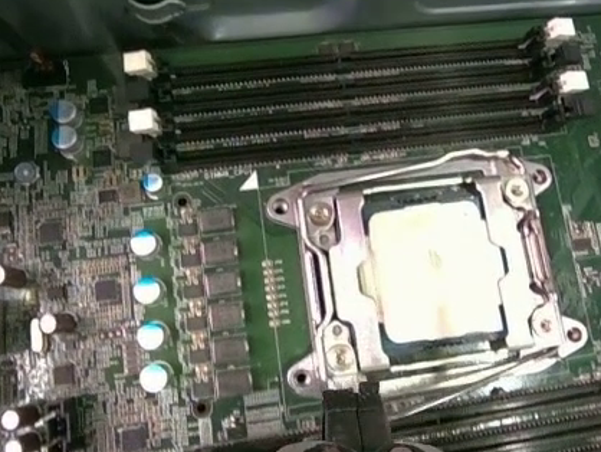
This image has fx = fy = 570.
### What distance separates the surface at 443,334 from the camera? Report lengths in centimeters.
18.3

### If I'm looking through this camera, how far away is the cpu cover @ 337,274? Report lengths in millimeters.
187

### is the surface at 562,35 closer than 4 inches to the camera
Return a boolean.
False

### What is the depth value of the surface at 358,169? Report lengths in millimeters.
198

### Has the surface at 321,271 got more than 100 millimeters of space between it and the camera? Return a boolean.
True

